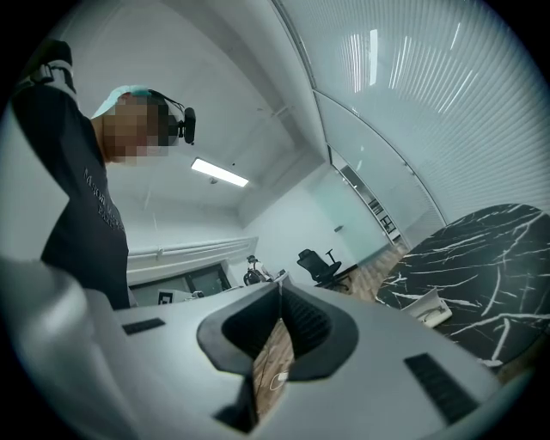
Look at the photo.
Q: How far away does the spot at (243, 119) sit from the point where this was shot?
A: 6.7 ft from the camera.
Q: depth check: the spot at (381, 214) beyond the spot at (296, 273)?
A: No
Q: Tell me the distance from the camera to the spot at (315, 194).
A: The spot at (315, 194) sits about 10.0 ft away.
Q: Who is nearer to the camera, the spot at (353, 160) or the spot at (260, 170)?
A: It's the spot at (353, 160).
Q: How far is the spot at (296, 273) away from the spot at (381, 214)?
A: Estimated: 8.2 ft.
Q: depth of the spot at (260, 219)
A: About 12.1 ft from the camera.
